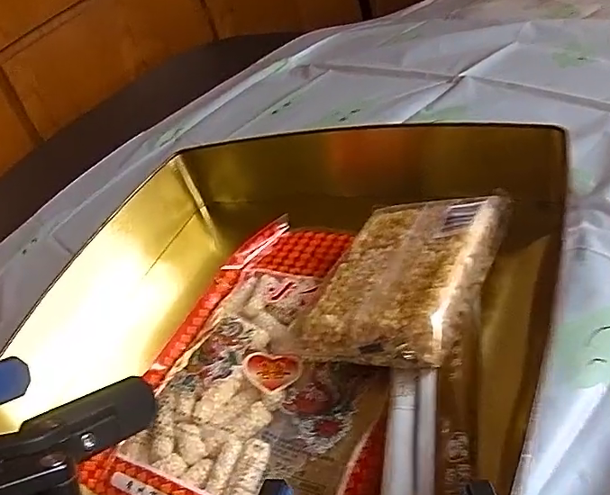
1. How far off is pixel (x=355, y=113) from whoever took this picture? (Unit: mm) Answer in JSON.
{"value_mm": 476}
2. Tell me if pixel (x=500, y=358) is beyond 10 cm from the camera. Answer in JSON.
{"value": true}
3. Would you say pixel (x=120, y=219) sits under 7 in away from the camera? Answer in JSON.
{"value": false}
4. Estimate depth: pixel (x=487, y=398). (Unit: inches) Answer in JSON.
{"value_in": 8.4}
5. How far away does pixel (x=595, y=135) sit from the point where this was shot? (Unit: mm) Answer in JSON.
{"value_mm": 339}
